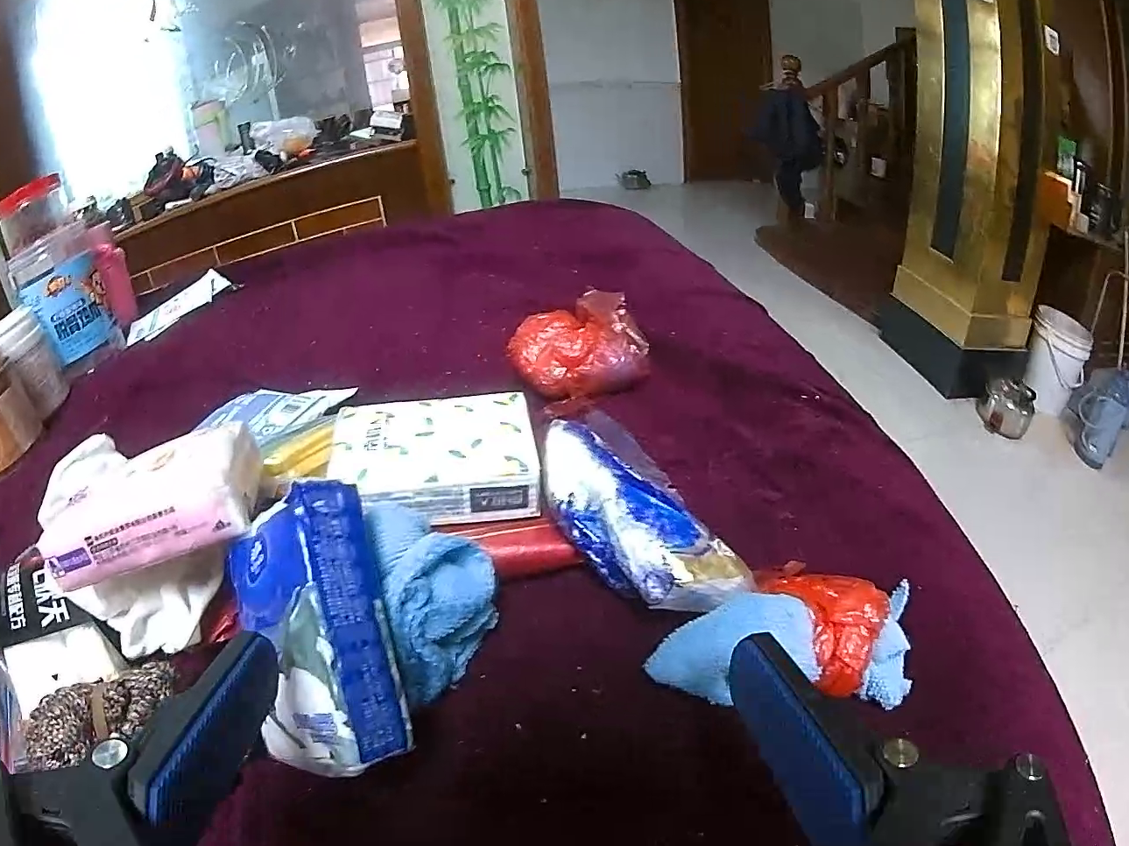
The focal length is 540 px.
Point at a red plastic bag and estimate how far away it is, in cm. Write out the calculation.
Pixel: (592, 348)
Opposite edges: (523, 375), (637, 326)
Span in the image = √((637 - 523)² + (375 - 326)²) = 124 px
Actual span ≈ 6.5 cm
Distance from the camera = focal length × actual span / span in the image = 540 × 6.5 / 124 = 28.3 cm
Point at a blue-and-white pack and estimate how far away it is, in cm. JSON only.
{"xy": [305, 578], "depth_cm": 12.0}
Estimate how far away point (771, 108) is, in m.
2.082
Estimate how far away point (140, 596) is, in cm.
15.8
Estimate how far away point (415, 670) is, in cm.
14.6
